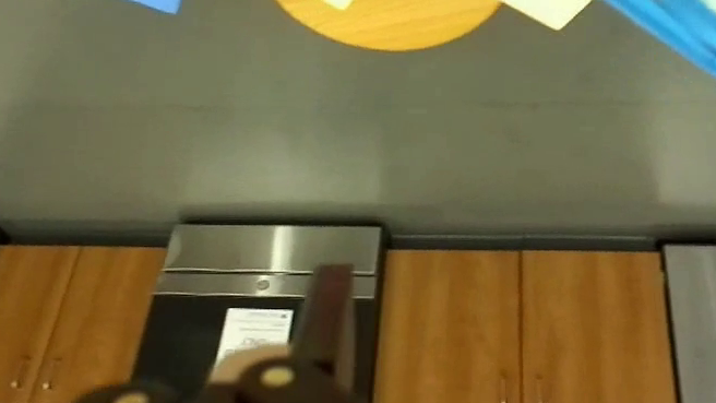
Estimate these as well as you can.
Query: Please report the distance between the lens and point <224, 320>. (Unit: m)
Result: It's roughly 2.48 m from the lens.
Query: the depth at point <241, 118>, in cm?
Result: It's 226 cm away.
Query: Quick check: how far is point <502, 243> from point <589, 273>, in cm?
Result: ~31 cm
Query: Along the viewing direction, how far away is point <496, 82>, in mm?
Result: 2002 mm or so.
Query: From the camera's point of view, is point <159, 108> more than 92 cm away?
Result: Yes
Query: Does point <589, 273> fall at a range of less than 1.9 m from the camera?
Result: No
